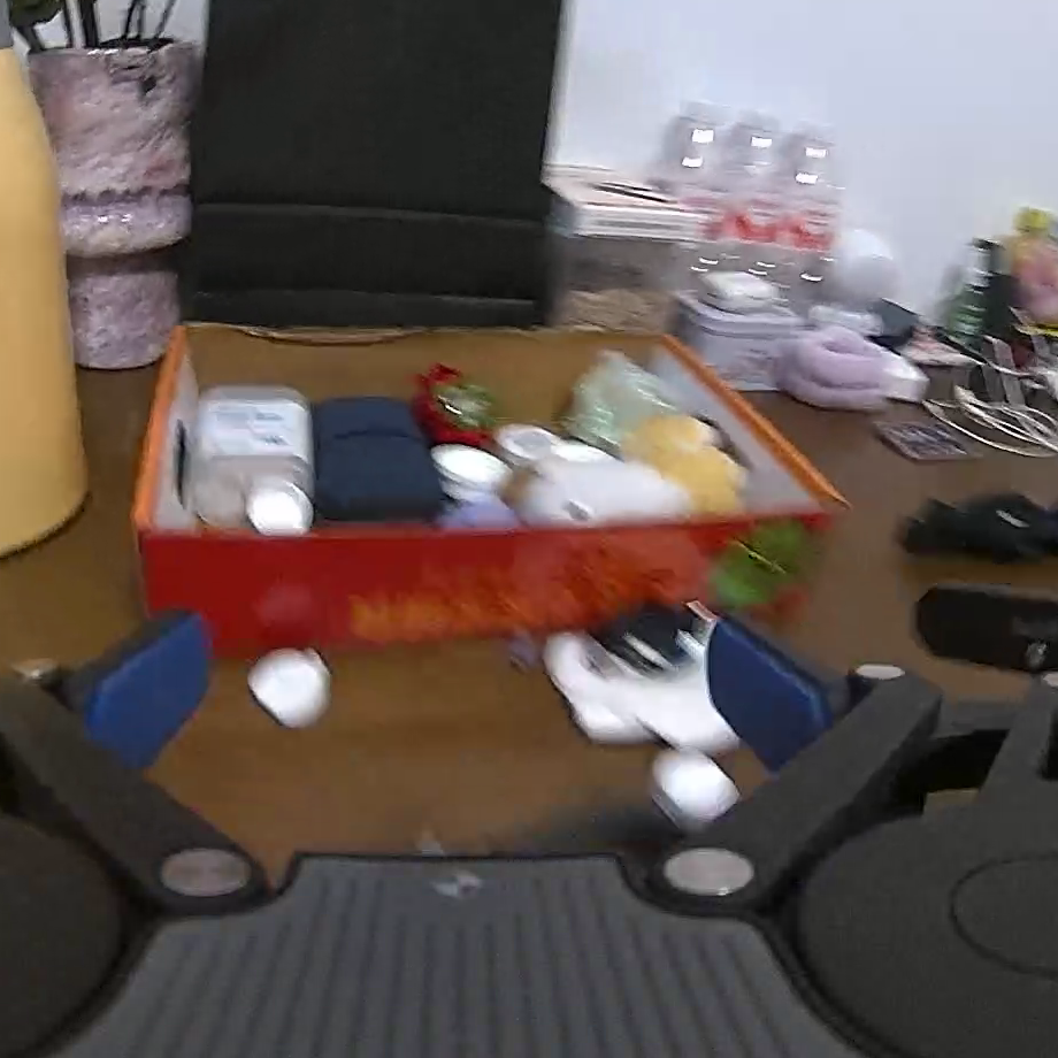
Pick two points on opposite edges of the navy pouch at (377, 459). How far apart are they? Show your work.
Physical span ≈ 6.6 cm
Opposite edges: (313, 461), (434, 459)
Span in pixels = √((434 - 313)² + (461 - 459)²) = 121 px
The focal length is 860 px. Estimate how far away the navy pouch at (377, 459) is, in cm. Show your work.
Depth = focal length · physical span / span in pixels = 860 · 6.6 / 121 = 46.9 cm
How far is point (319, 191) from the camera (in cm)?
58.0
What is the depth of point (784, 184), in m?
0.73
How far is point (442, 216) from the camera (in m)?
0.60
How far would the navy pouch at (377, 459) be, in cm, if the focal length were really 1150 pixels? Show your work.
Depth = focal length · physical span / span in pixels = 1150 · 6.6 / 121 = 62.7 cm
